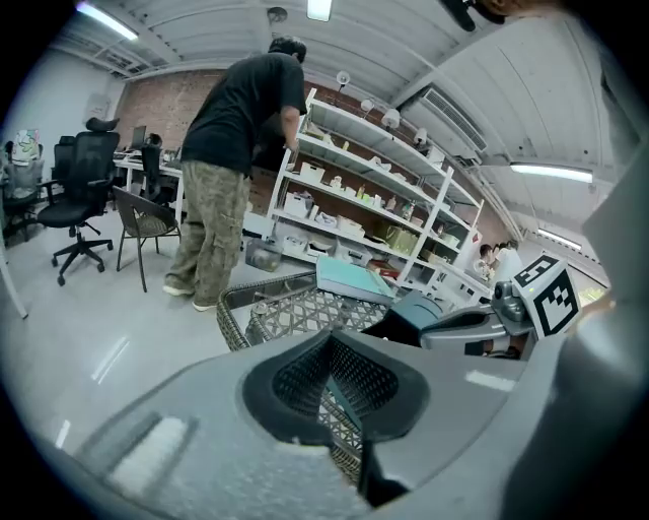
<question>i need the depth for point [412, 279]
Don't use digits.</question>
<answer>two hundred fifty-one centimetres</answer>
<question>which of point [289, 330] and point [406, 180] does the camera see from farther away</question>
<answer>point [406, 180]</answer>
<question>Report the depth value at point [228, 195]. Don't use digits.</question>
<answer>sixty-two centimetres</answer>
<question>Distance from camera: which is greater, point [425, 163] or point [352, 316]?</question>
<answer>point [425, 163]</answer>
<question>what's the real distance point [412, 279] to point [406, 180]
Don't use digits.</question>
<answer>one hundred seventy centimetres</answer>
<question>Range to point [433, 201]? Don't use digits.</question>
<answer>one hundred seventy-five centimetres</answer>
